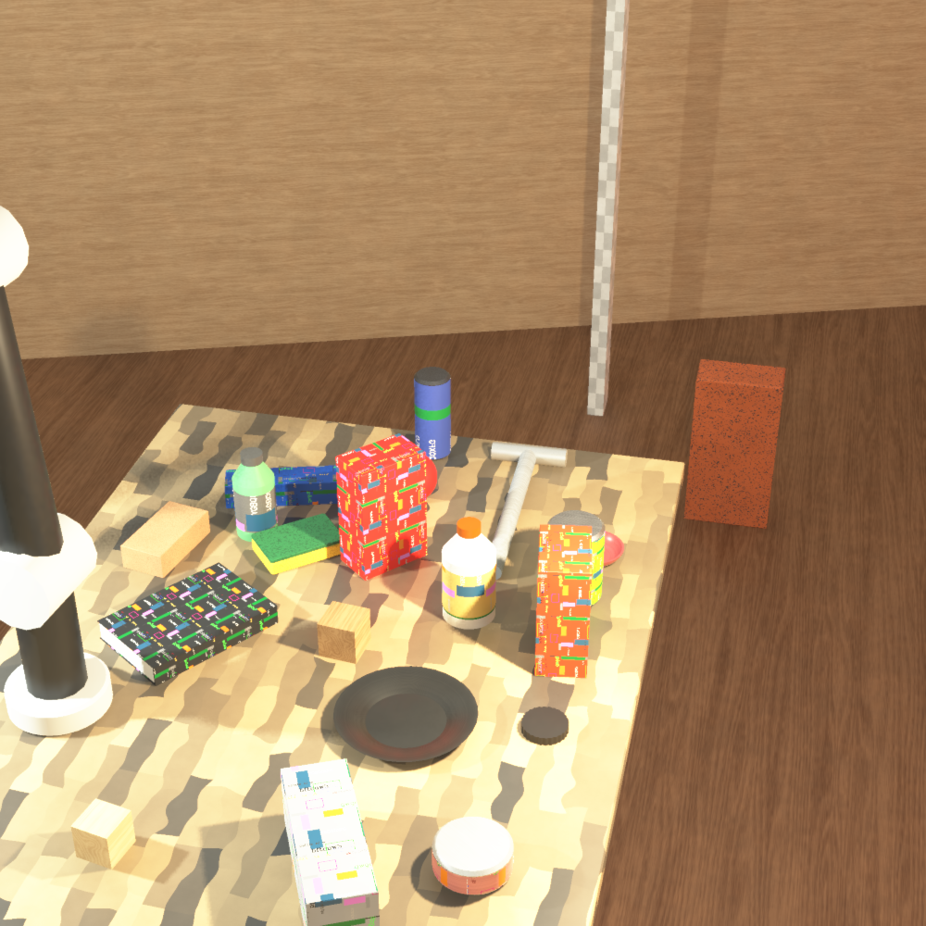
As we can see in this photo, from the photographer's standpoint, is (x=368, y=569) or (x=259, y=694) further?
(x=368, y=569)

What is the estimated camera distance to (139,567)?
2113mm

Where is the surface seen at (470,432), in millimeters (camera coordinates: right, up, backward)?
(21, 79, -4179)

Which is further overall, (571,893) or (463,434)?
(463,434)

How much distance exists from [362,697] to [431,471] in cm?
44.6

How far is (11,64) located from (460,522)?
2649 mm

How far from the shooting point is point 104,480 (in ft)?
13.072

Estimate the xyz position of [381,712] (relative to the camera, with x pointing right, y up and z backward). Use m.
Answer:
(-0.096, -0.294, -1.872)

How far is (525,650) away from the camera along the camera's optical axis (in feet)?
6.485

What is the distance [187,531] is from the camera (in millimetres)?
2138

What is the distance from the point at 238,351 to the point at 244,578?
2.530 meters

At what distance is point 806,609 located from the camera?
3530 millimetres

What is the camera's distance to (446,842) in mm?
1653

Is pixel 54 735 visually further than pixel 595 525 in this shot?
No

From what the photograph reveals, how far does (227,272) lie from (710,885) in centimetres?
235.2

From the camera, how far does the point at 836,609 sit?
3530 millimetres

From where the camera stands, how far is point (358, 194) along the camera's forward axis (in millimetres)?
4394
